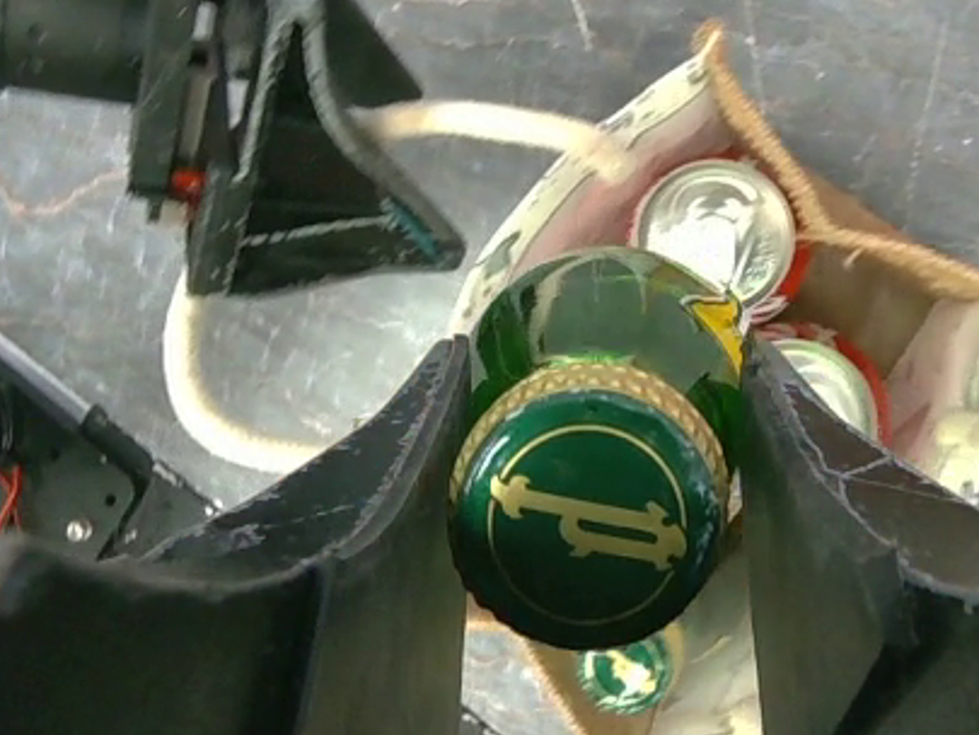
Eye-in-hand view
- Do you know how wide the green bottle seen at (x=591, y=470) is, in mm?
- Somewhere near 31 millimeters.
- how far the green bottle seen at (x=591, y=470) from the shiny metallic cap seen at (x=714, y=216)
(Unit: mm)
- Around 217 millimeters, point to point.
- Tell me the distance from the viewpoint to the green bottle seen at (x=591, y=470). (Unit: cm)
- 10.7 centimeters from the camera.
